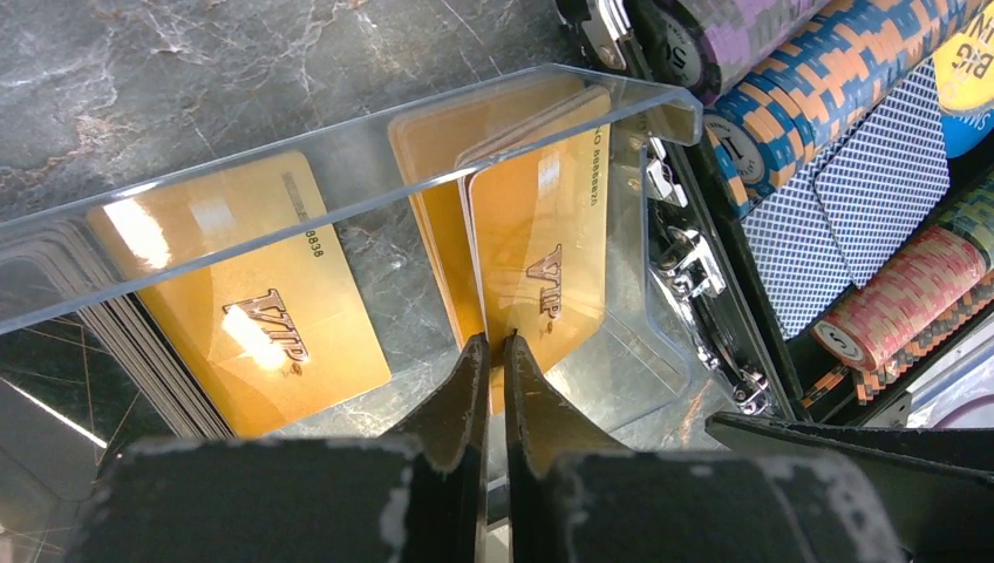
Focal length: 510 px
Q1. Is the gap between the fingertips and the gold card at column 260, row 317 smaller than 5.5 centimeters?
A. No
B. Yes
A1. A

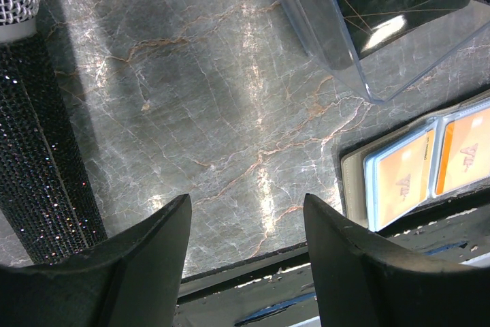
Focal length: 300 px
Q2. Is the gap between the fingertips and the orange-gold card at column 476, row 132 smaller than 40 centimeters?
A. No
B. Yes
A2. B

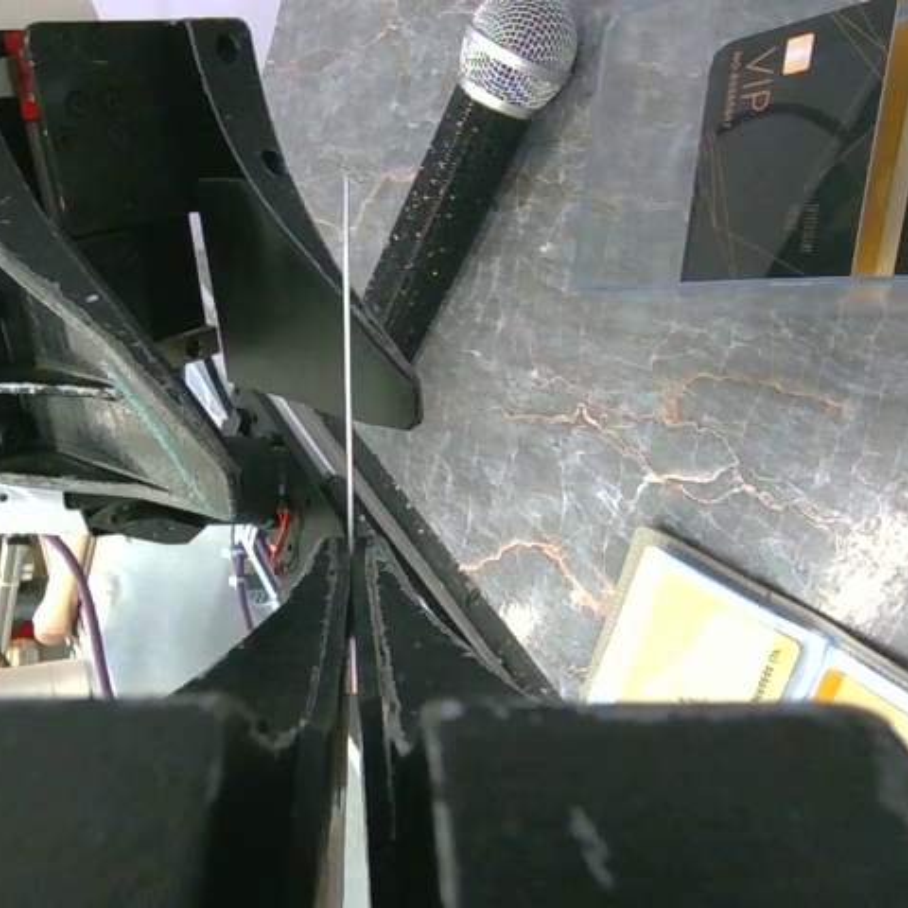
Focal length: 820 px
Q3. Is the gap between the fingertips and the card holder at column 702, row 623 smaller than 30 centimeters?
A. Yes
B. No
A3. A

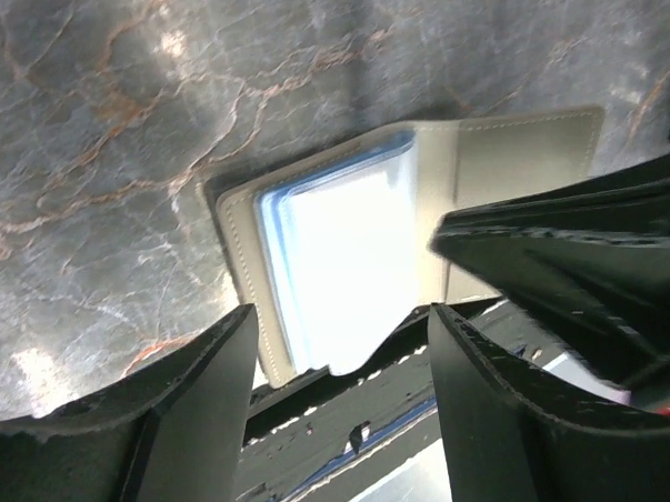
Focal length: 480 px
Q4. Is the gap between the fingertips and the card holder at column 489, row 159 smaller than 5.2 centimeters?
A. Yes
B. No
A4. B

